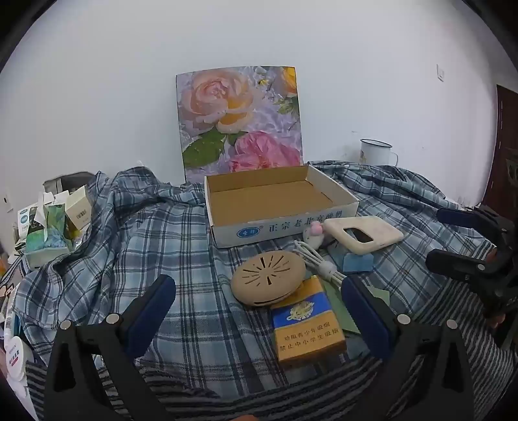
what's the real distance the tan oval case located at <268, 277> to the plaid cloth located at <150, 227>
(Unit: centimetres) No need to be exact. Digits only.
22
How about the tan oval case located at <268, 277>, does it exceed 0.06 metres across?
yes
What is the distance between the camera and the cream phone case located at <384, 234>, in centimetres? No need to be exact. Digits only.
24
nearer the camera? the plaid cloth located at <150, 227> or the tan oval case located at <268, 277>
tan oval case
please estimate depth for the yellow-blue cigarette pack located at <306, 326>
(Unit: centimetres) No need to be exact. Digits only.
14
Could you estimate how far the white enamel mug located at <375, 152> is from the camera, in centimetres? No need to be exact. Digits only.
48
